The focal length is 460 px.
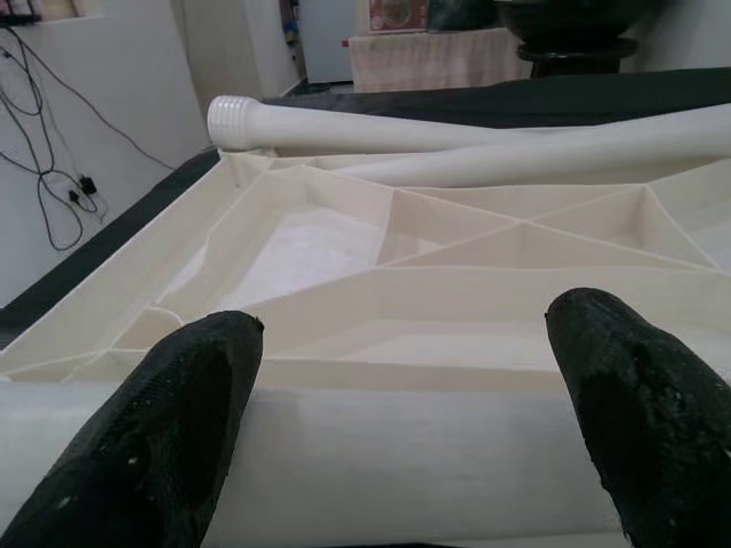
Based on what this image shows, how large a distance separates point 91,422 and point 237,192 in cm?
35.6

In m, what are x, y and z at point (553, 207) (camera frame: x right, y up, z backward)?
(0.132, 0.048, -0.320)

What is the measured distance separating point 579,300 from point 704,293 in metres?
0.175

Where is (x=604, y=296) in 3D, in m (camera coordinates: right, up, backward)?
(0.047, -0.004, -0.089)

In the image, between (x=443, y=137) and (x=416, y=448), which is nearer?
(x=416, y=448)

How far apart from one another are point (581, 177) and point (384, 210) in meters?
0.148

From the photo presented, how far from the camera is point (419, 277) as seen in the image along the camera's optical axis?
0.246 meters

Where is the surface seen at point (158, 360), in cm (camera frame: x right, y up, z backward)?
(-3.2, -1.3, -7.2)

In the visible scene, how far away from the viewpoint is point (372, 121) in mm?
402

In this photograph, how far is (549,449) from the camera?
0.094 meters

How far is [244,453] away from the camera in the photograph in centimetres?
9.1

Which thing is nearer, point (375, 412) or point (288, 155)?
point (375, 412)

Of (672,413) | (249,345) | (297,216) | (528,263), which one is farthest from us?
(297,216)

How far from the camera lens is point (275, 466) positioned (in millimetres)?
92

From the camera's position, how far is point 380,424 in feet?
0.326

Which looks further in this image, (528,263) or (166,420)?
(528,263)

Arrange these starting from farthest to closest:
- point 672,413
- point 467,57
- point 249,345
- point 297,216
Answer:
point 467,57
point 297,216
point 249,345
point 672,413

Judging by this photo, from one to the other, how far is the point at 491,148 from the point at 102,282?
0.278 metres

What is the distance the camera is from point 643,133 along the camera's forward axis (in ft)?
1.062

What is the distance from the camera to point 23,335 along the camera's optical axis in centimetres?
22.0

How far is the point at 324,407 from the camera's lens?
0.100m

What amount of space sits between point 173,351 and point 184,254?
10.30 inches

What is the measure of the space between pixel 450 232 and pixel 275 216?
14.5 centimetres
